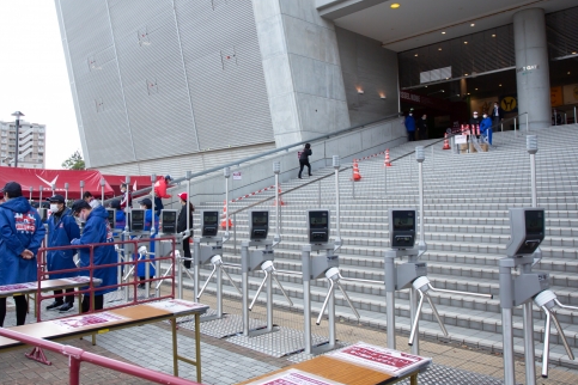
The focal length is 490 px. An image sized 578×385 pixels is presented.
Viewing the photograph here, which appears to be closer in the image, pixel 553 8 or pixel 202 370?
pixel 202 370

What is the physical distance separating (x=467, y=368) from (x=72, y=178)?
17.9 metres

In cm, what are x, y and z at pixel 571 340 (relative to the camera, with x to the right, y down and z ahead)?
(334, 174, 615)

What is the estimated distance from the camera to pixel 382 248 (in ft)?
34.0

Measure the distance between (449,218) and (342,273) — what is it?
9.69 ft

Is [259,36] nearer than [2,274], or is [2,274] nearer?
[2,274]

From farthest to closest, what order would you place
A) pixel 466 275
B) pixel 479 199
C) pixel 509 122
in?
1. pixel 509 122
2. pixel 479 199
3. pixel 466 275

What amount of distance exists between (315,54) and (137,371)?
20616 millimetres

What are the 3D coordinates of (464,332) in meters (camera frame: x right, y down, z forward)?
(2.29, 1.83, 6.70)

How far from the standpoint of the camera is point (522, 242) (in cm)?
471

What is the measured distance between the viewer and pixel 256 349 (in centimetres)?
634

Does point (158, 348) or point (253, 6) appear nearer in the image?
point (158, 348)

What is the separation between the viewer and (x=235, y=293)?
9.88 m

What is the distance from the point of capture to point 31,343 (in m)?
2.69

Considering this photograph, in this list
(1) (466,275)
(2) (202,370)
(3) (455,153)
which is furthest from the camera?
(3) (455,153)

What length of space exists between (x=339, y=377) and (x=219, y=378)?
2.56 meters

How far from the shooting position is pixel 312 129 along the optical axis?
69.0ft

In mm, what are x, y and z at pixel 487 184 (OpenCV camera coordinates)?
(5096, -214, 13059)

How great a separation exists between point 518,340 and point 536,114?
59.6 feet

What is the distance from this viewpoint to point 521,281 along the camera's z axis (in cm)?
476

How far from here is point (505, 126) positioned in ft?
84.1

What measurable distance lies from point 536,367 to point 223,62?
19238 mm

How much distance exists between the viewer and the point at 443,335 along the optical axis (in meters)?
6.56
